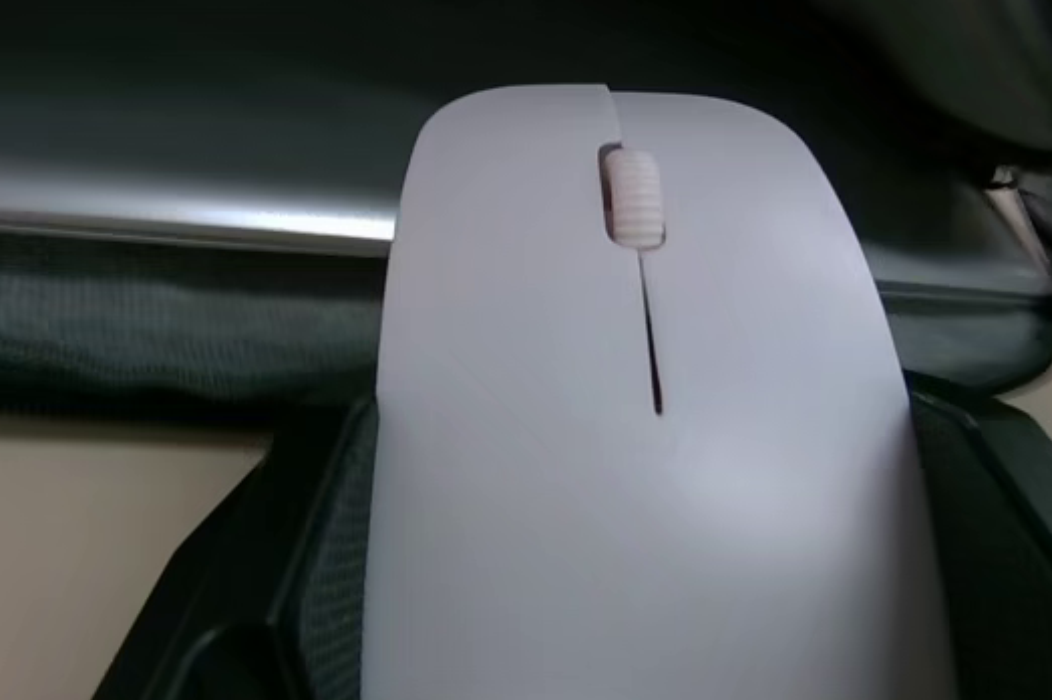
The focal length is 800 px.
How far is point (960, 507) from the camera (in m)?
0.07
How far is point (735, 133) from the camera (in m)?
0.11
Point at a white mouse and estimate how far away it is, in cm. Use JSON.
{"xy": [654, 574], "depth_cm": 7.3}
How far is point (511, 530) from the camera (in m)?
0.07
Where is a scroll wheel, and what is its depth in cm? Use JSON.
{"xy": [636, 226], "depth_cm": 9.2}
